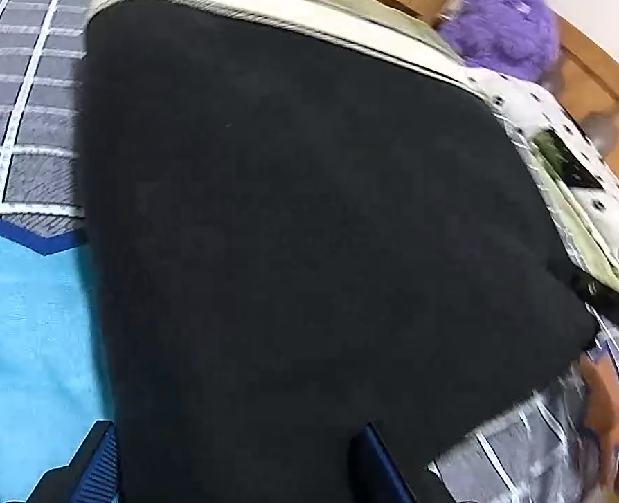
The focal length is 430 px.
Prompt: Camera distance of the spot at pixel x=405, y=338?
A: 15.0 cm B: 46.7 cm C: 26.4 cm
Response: A

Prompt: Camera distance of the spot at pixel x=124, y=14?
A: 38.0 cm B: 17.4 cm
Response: B

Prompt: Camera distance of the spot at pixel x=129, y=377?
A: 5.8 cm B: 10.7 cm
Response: B

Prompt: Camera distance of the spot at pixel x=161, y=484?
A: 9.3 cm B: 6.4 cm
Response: A

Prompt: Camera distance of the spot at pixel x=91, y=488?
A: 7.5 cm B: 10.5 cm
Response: A

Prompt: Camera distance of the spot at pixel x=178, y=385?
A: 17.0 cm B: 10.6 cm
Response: B

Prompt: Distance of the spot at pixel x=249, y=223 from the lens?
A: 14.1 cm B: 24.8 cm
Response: A

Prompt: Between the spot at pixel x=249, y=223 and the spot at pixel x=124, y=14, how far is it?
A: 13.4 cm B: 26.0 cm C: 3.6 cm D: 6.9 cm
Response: A

